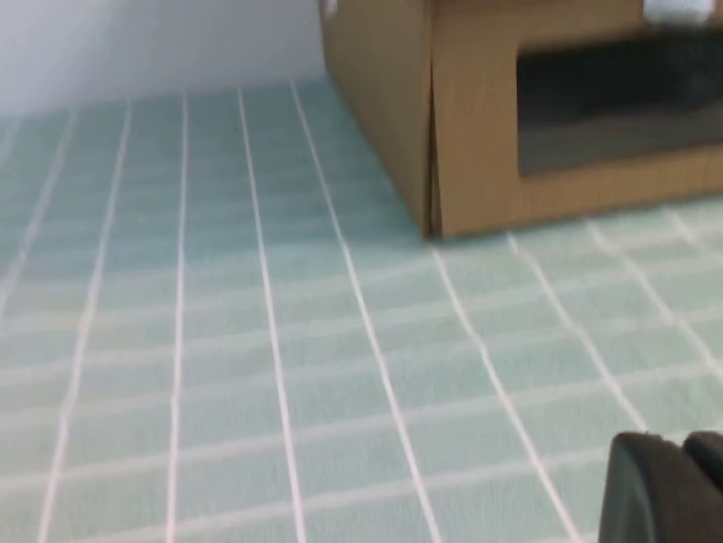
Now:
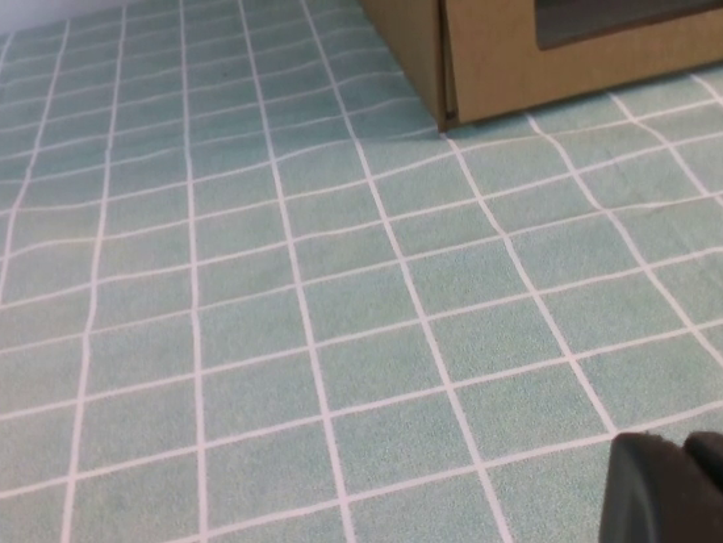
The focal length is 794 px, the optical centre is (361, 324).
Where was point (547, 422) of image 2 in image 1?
[514, 529]
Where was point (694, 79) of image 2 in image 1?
[664, 211]
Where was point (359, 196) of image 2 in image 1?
[343, 297]
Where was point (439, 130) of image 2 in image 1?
[423, 241]
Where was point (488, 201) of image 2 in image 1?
[466, 312]
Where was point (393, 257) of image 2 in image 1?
[373, 356]
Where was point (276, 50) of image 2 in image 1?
[273, 155]
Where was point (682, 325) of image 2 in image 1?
hidden
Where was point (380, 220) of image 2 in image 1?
[362, 321]
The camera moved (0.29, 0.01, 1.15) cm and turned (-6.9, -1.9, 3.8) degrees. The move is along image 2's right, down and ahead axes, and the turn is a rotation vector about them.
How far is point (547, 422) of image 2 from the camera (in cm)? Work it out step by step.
In image 1: (514, 529)
Lens distortion: small
Without the rotation = (514, 529) rotated by (6.9, 1.9, -3.8) degrees = (548, 420)
Shift in y = 420 - 422 = -2 px, too small to triangulate
Estimated depth ≈ 28.0 cm
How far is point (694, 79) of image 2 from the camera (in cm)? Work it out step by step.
In image 1: (664, 211)
Lens distortion: small
Without the rotation = (664, 211) rotated by (6.9, 1.9, -3.8) degrees = (691, 87)
Shift in y = 87 - 79 = 8 px, too small to triangulate
Estimated depth ≈ 44.1 cm
